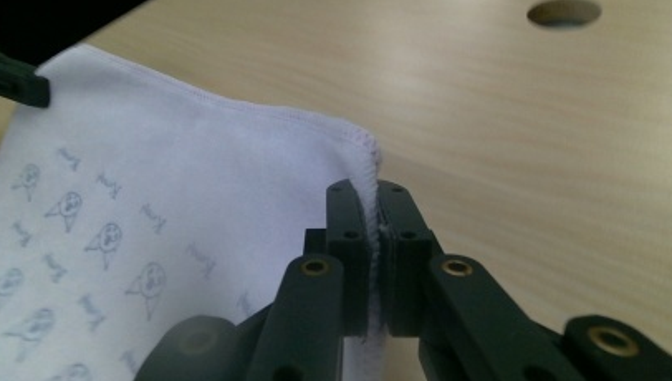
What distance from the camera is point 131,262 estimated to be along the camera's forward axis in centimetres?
18.5

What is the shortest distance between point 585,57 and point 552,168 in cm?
10.5

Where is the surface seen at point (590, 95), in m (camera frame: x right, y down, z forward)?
(0.156, -0.058, 0.220)

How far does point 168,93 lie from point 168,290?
12.4 centimetres

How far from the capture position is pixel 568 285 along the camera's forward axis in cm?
15.6

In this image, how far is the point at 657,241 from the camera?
0.521 feet

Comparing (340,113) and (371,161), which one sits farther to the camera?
(340,113)

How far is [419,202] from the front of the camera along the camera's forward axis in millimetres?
201

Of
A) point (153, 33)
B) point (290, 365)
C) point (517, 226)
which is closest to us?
point (290, 365)

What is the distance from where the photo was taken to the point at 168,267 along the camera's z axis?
177 millimetres

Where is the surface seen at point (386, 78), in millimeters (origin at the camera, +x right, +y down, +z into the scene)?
(39, -86, 277)

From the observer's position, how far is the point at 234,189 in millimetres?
179

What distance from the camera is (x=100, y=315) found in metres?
0.18

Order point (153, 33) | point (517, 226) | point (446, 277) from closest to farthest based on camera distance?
point (446, 277) < point (517, 226) < point (153, 33)

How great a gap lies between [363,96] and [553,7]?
0.564ft

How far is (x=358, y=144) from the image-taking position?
136mm

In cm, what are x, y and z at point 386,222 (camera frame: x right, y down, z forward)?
(1.2, 0.8, 8.8)

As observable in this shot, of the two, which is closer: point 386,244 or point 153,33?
point 386,244

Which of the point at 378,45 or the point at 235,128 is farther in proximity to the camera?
the point at 378,45

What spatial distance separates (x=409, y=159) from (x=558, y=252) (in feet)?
0.30

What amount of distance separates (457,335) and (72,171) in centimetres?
25.7

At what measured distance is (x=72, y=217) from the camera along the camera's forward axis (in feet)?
0.70

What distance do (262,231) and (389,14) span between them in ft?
0.88
